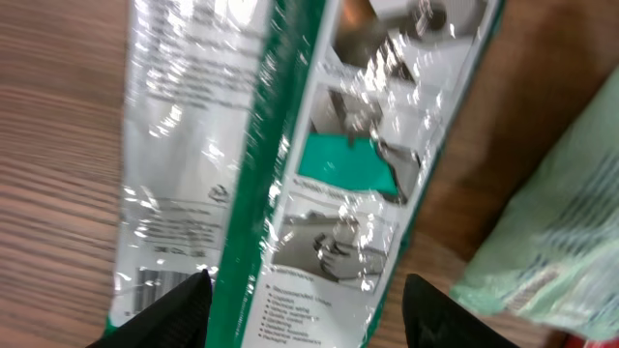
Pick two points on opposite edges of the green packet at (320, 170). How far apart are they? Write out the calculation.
Physical size ≈ 14.3 cm
Opposite edges: (124, 156), (428, 179)
Size in the image = √((428 − 124)² + (179 − 156)²) = 305 px
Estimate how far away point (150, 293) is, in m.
0.164
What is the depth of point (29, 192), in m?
0.158
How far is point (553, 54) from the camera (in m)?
0.124
